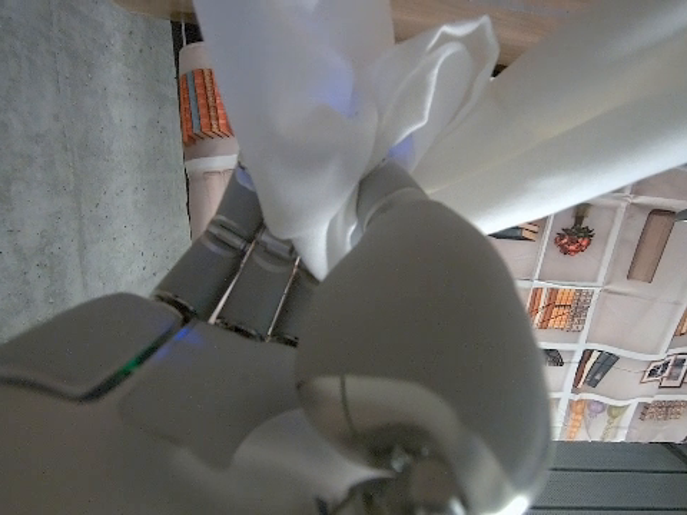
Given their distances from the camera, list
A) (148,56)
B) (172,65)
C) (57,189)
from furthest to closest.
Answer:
1. (172,65)
2. (148,56)
3. (57,189)

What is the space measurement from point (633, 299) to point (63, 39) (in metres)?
1.236

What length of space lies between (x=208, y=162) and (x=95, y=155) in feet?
0.603

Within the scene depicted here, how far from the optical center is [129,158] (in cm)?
66.2

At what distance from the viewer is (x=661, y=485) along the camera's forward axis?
1635 millimetres

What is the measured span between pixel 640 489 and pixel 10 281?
2534 millimetres

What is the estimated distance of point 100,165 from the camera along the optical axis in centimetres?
57.9

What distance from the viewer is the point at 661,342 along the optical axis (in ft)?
2.579

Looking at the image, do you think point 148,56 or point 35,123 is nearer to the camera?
point 35,123

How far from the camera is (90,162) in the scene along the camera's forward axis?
1.821 feet

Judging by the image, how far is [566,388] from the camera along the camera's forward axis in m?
0.843

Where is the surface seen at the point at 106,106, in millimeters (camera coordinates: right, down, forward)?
(-427, -251, 582)

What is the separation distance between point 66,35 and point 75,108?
9.3cm

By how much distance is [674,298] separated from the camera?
75.4 centimetres

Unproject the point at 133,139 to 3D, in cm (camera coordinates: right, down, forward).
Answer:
(-43.7, -22.7, 67.1)

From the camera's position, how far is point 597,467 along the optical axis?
1674mm

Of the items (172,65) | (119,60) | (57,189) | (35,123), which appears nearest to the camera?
(35,123)

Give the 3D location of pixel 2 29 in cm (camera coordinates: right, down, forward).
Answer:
(-40.9, -25.2, 39.0)

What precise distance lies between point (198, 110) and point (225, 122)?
1.90 inches

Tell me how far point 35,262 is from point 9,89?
0.208 meters

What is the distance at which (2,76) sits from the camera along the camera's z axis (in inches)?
15.49

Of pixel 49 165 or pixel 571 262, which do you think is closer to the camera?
pixel 49 165

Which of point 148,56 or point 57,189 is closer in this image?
point 57,189
